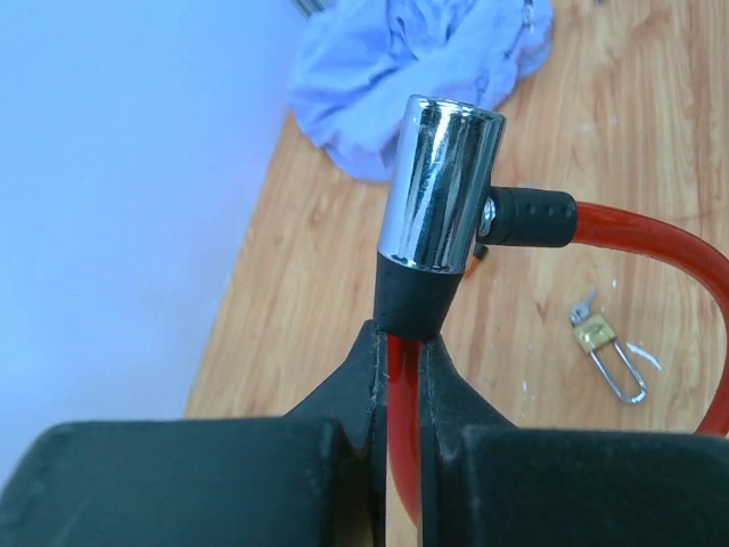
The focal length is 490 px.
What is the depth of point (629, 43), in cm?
55.2
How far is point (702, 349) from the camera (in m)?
0.39
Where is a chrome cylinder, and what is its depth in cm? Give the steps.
Pixel: (451, 131)
Opposite edges: (418, 270), (458, 102)
Apparent size = √((458 - 418)² + (270 - 102)²) = 173 px
Actual size ≈ 3.9 cm
Distance = focal length × actual size / apparent size = 490 × 3.9 / 173 = 11.0 cm
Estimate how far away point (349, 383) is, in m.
0.10
